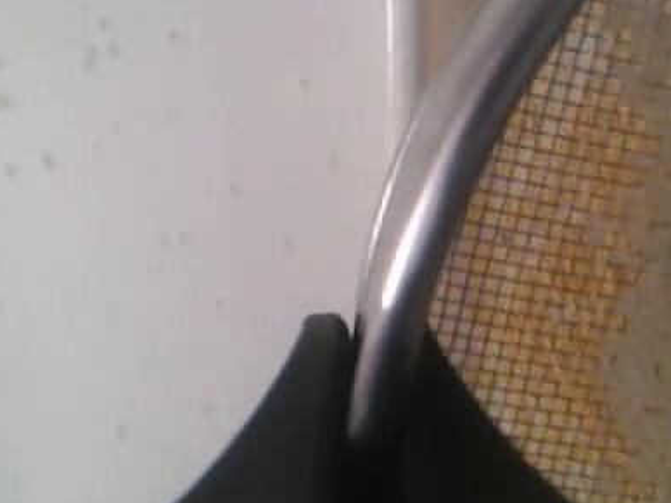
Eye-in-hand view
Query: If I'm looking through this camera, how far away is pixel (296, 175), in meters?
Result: The camera is 0.212 meters from pixel (296, 175).
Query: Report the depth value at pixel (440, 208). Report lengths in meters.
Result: Maybe 0.089 meters.
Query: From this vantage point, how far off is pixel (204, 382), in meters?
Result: I'd estimate 0.225 meters.
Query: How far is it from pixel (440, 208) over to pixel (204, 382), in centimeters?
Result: Close to 14.8 centimeters.
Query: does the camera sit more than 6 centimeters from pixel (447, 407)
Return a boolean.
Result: True
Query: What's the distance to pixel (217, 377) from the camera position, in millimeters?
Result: 225 millimeters.
